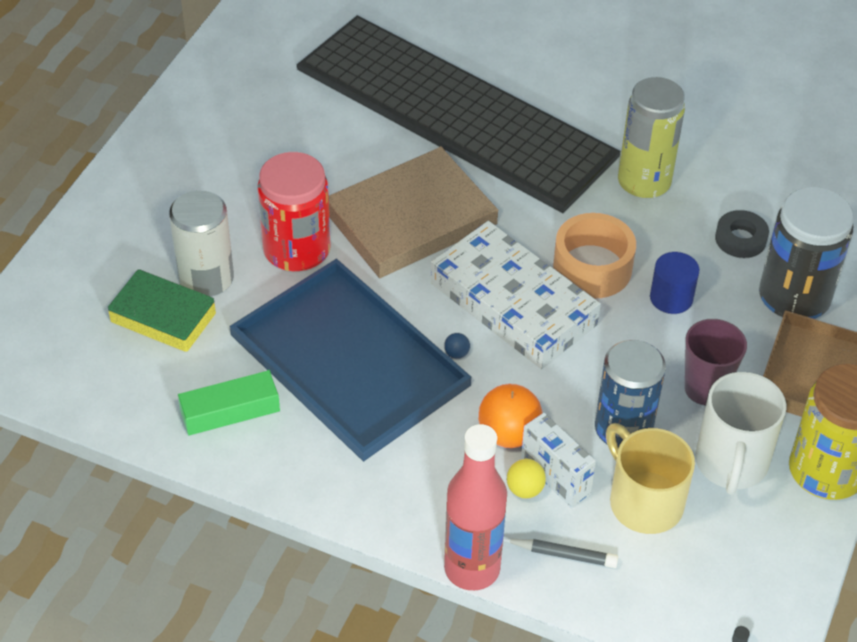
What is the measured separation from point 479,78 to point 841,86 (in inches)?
19.16

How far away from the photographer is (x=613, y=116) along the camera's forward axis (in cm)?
221.4

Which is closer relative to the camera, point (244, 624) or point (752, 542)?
point (752, 542)

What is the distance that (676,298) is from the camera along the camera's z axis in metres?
1.97

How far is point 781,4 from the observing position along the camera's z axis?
2366 mm

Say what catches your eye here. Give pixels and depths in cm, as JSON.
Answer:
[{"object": "block", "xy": [228, 402], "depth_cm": 186.2}, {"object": "cylinder", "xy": [674, 283], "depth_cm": 195.7}]

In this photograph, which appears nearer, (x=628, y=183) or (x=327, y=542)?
(x=327, y=542)

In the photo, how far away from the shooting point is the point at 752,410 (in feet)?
6.07

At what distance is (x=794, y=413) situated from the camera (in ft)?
6.24

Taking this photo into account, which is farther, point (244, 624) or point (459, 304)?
point (244, 624)

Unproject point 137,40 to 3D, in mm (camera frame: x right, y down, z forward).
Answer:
(-595, -573, 3429)

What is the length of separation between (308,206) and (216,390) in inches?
9.59

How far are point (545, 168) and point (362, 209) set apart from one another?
24.4 centimetres

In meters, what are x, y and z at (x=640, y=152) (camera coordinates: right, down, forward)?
(0.260, -0.206, 2.056)

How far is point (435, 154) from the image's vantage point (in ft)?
6.97

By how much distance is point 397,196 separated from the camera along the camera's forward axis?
2.08 metres

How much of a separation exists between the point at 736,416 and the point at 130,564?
45.20 inches

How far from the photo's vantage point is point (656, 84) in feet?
6.67
